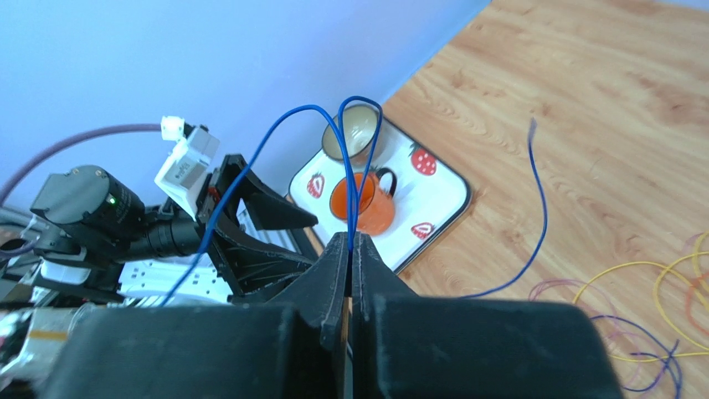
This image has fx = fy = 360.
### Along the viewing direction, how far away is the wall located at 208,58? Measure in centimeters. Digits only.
64.0

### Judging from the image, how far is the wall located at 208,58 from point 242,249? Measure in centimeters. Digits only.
45.7

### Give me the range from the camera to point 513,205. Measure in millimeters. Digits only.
541

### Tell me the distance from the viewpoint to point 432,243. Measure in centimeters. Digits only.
58.2

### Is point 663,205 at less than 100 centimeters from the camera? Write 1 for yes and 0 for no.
1

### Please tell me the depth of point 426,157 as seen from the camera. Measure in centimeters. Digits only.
65.5

